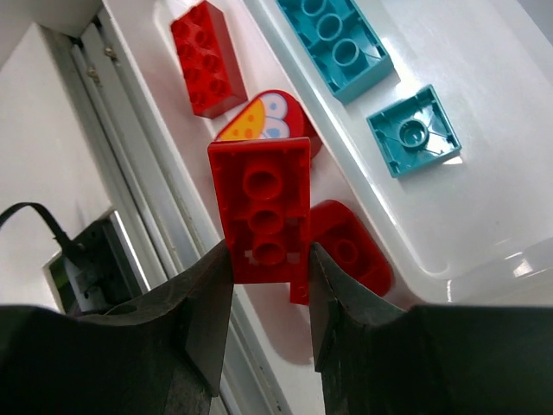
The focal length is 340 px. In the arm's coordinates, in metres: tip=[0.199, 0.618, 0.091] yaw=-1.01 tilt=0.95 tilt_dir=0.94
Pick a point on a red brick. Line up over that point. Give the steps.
Red brick: at (263, 213)
Where the gripper would land: (270, 248)
Offset right in the picture ≈ 0.007 m (measured in the arm's xy plane; from this camera angle, the point appears left of the landing spot)
Offset up in the picture ≈ 0.017 m
Picture right, in the arm's axes = (cos(yaw), sin(yaw)) = (cos(-1.01), sin(-1.01)) = (0.532, -0.847)
Picture up, in the arm's axes = (-sin(yaw), cos(yaw)) = (0.847, 0.532)
Move = offset right × picture right + offset up × picture up = 0.007 × (0.532, -0.847) + 0.017 × (0.847, 0.532) = (0.018, 0.003) m
Target = tip + move = (0.199, 0.618) + (0.018, 0.003) = (0.217, 0.621) m
Length of the move = √(0.018² + 0.003²) = 0.018 m
Lined up before the move (within 0.02 m)? 0.018 < 0.02, so yes
